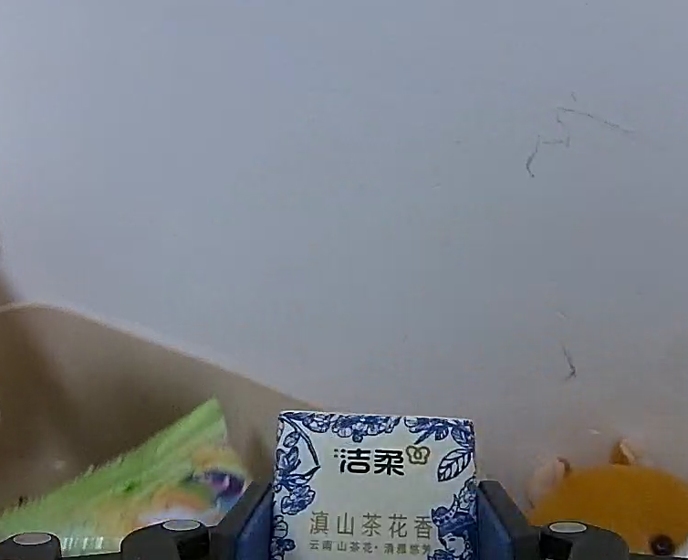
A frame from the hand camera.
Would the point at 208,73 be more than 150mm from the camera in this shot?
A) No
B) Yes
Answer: B
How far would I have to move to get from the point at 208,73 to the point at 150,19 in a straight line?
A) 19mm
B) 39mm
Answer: B
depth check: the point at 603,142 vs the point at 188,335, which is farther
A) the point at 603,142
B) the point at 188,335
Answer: B
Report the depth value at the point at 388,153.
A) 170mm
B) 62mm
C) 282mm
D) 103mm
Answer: C
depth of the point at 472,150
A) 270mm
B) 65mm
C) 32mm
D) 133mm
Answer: A
